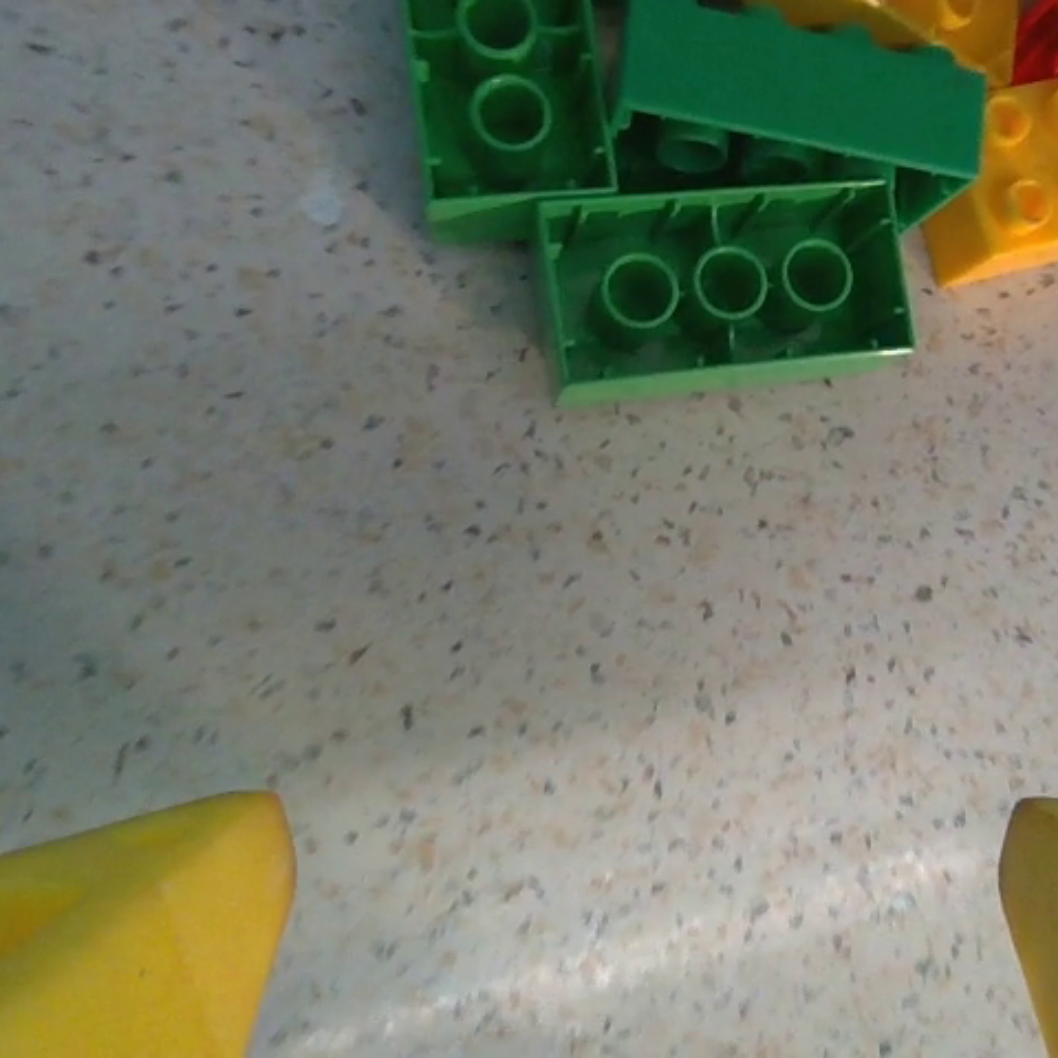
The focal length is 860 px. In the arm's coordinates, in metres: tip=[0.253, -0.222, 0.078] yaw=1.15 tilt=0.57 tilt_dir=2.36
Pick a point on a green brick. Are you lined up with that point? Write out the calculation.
Green brick: pixel (737, 98)
Where the gripper would land: (564, 733)
Offset right in the image ~ 0.022 m
Offset up in the image ~ 0.106 m
Image right, in the arm's axes = (cos(yaw), sin(yaw)) = (cos(1.15), sin(1.15)) = (0.408, 0.913)
Image up, in the arm's axes = (-sin(yaw), cos(yaw)) = (-0.913, 0.408)
Move = offset right * image right + offset up * image up = 0.022 * (0.408, 0.913) + 0.106 * (-0.913, 0.408) = (-0.088, 0.063) m
New position = tip + move = (0.253, -0.222) + (-0.088, 0.063) = (0.165, -0.159) m
Distance to move = sqrt((-0.088)**2 + 0.063**2) = 0.108 m
Lined up (within 0.02 m)? 0.108 >= 0.02, so no
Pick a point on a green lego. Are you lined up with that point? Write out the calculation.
Green lego: pixel (688, 292)
Where the gripper would land: (564, 733)
Offset right in the image ~ 0.018 m
Offset up in the image ~ 0.078 m
Image right, in the arm's axes = (cos(yaw), sin(yaw)) = (cos(1.15), sin(1.15)) = (0.408, 0.913)
Image up, in the arm's axes = (-sin(yaw), cos(yaw)) = (-0.913, 0.408)
Move = offset right * image right + offset up * image up = 0.018 * (0.408, 0.913) + 0.078 * (-0.913, 0.408) = (-0.064, 0.048) m
New position = tip + move = (0.253, -0.222) + (-0.064, 0.048) = (0.189, -0.174) m
Distance to move = sqrt((-0.064)**2 + 0.048**2) = 0.080 m
Lined up (within 0.02 m)? 0.080 >= 0.02, so no
